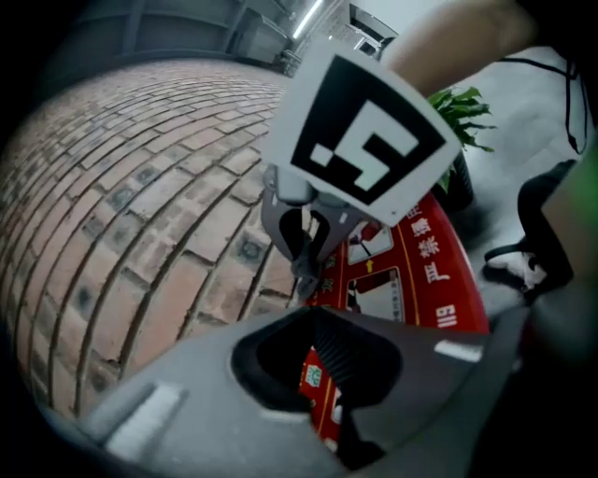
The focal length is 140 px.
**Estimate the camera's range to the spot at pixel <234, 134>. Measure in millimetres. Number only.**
317

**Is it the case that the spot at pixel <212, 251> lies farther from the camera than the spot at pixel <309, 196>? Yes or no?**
Yes

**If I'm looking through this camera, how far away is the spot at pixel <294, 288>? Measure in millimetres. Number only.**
219

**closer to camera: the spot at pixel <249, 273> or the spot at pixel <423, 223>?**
spot at pixel <423, 223>

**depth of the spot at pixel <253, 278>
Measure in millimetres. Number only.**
193

